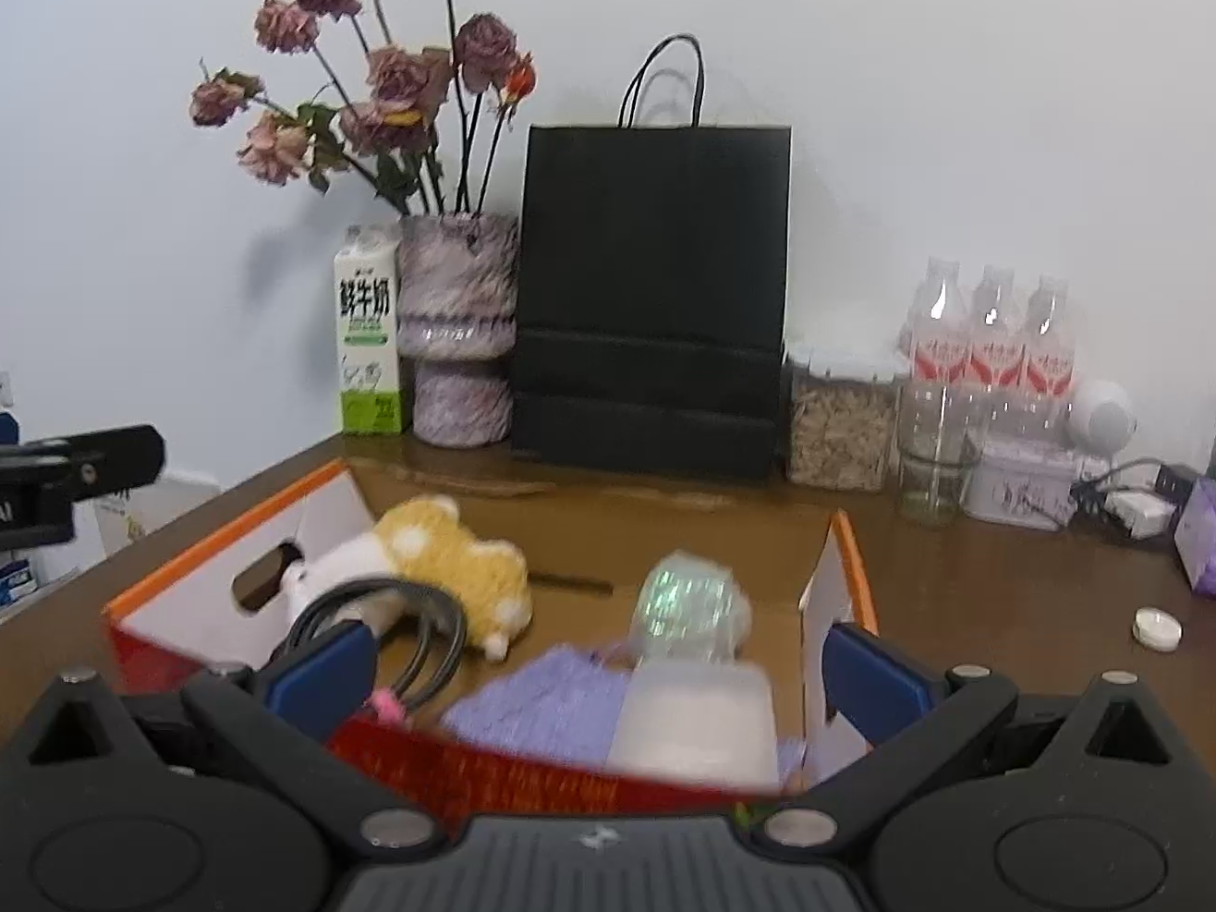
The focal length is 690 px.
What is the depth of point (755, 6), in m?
0.583
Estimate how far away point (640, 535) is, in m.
0.419
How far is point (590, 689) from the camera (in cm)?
32.8
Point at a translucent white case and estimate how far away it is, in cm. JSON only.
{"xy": [689, 722], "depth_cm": 25.7}
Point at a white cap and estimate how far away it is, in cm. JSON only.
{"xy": [1156, 626], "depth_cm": 35.7}
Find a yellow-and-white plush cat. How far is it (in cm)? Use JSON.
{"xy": [454, 560], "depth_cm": 36.2}
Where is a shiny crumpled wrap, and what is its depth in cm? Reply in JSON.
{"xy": [685, 606], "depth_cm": 32.6}
